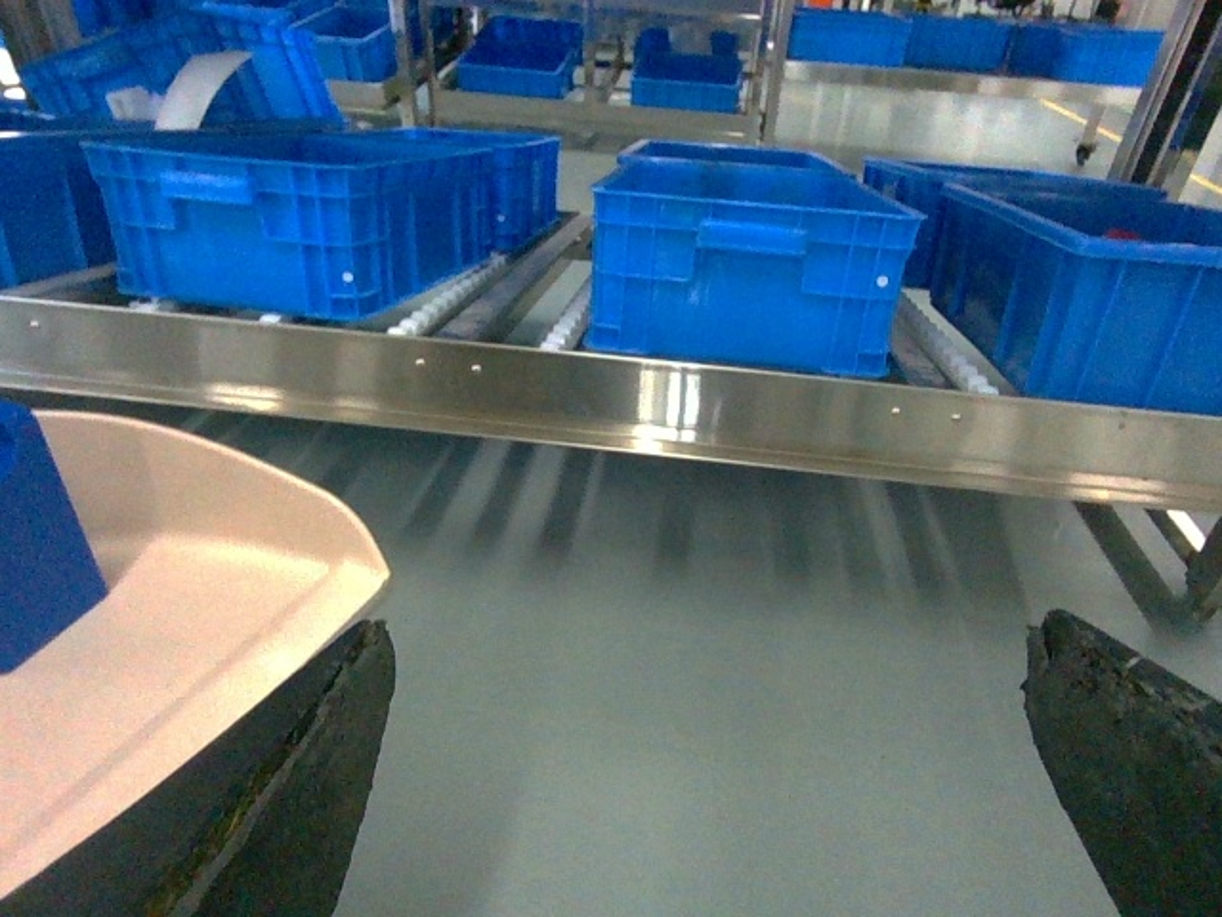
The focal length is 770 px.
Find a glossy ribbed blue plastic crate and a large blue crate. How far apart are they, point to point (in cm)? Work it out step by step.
Glossy ribbed blue plastic crate: pixel (319, 228), depth ~ 79.5 cm
Large blue crate: pixel (760, 266), depth ~ 74.0 cm
Offset in the image plane ~ 45.3 cm
Depth offset = 79.5 - 74.0 = 5.5 cm
Straight-line distance = sqrt(offset in the image plane**2 + depth offset**2) = sqrt(45.3**2 + 5.5**2) = 45.6 cm
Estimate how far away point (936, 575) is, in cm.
114.9
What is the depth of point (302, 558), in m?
0.29
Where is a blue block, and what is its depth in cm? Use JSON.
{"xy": [52, 583], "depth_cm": 26.0}
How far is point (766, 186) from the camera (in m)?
1.09
